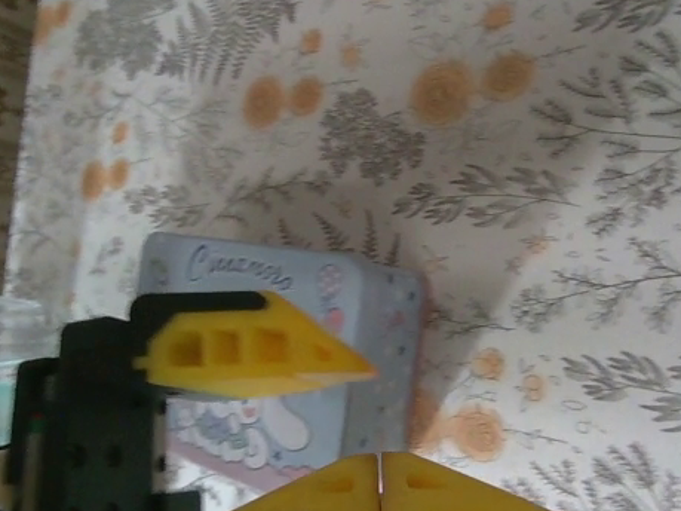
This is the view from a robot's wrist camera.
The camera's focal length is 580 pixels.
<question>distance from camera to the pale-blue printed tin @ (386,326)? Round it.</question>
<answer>30 centimetres.</answer>
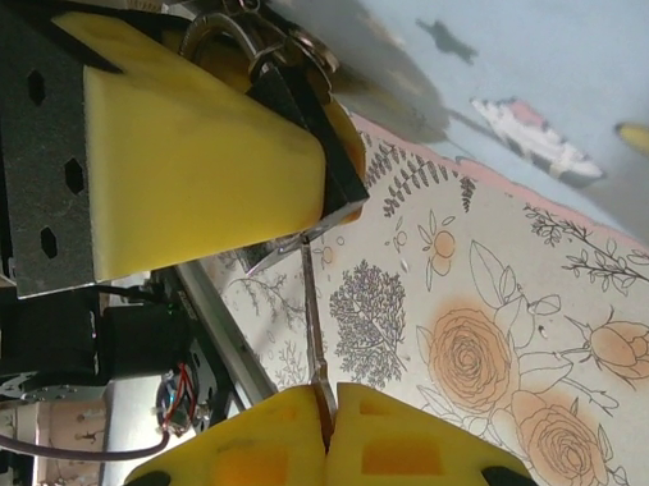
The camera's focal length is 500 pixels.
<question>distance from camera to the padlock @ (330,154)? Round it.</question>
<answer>8 centimetres.</answer>
